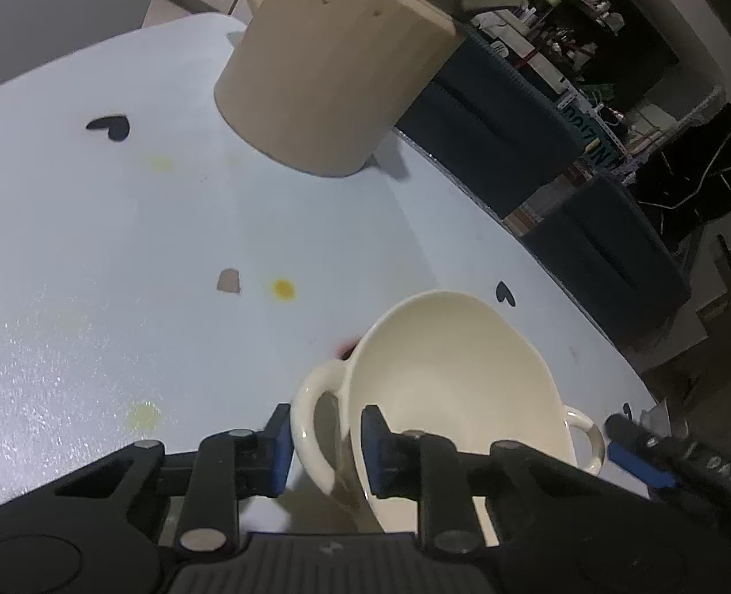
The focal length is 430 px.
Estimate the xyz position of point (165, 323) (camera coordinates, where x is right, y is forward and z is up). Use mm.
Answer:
(-97, 195, -12)

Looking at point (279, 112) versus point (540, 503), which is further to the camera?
point (279, 112)

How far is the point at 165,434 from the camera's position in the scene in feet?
0.551

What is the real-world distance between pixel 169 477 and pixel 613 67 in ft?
7.705

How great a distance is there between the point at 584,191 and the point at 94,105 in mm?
796

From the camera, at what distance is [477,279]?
1.256 ft

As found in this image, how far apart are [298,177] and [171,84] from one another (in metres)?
0.130

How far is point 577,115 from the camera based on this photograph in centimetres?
161.0

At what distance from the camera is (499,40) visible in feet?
5.176

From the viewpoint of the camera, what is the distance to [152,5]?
5.317ft

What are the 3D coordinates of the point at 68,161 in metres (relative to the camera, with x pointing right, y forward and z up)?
(-0.172, 0.201, 0.083)

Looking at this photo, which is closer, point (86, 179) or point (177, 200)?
point (86, 179)

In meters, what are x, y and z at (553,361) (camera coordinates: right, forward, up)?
(0.189, 0.400, -0.062)

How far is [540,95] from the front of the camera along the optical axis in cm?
69.3

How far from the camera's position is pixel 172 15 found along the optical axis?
1.658 meters

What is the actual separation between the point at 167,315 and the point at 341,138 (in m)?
0.178

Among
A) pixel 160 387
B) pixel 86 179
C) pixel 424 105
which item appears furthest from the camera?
pixel 424 105

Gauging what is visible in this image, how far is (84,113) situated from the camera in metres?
0.223

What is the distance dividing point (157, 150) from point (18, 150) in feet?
0.306

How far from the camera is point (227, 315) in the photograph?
21.8 cm

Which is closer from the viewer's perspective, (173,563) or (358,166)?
(173,563)

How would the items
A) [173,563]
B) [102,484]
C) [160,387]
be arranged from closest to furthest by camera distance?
[173,563]
[102,484]
[160,387]

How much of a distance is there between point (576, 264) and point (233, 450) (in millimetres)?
897
